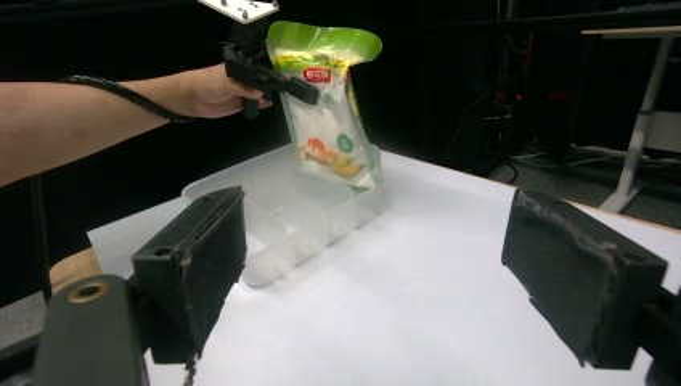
**Question:** Using depth, how far is the spot at (660, 214) from the spot at (482, 327)?
(A) 63.3in (B) 181.4in (C) 107.2in
**Answer:** A

**Question:** I'm trying to tell which is farther from the camera, the spot at (126, 105) or the spot at (482, 327).
(A) the spot at (482, 327) (B) the spot at (126, 105)
**Answer:** B

**Question:** Can you estimate how far the spot at (461, 290) is from the spot at (436, 225)?
(A) 4.5in (B) 2.3in
**Answer:** A

**Question:** Give an estimate of the distance between the spot at (415, 190) and the spot at (126, 105).
(A) 8.9in (B) 28.0in (C) 15.8in (D) 49.6in
**Answer:** C

**Question:** What's the distance to the spot at (463, 114) from the camera position?
(A) 43.4in (B) 64.8in
**Answer:** B

**Question:** I'd like the distance from the camera to the spot at (415, 190).
(A) 9.3in (B) 14.1in (C) 21.2in
**Answer:** C

**Question:** The spot at (461, 290) — depth?
(A) 3.5in (B) 6.9in (C) 13.7in (D) 1.7in
**Answer:** C

